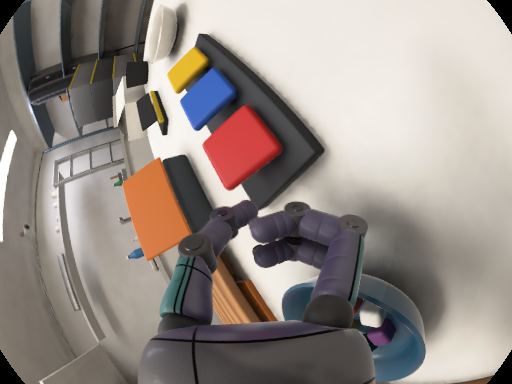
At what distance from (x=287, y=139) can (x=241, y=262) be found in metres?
0.188

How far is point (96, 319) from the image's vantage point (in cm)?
105.7

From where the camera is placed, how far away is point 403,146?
0.061 m

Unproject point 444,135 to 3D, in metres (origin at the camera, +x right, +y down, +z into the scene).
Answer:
(0.079, -0.024, 0.043)

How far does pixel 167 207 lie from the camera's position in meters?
0.218

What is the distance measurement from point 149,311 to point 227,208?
7.938 ft

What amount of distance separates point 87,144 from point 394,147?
373.1 cm

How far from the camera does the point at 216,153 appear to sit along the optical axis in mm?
113

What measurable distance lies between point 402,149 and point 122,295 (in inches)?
100.75

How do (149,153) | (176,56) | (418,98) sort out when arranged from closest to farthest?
(418,98)
(176,56)
(149,153)

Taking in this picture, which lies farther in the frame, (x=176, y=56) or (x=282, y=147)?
(x=176, y=56)

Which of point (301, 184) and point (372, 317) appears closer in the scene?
point (372, 317)

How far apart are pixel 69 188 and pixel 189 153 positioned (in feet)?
10.086

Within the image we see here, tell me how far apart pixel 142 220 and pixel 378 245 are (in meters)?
0.261

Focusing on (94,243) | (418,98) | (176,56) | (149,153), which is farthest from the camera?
(94,243)

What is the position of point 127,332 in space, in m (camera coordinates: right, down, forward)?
(-1.529, 1.672, 1.297)

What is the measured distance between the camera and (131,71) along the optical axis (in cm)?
36.0

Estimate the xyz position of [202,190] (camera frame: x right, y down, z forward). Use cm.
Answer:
(-7.6, -0.2, 25.1)

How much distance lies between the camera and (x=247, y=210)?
0.284 feet

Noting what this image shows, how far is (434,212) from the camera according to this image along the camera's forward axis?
55 mm

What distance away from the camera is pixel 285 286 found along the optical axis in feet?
0.554

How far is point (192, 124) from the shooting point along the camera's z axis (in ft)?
0.406
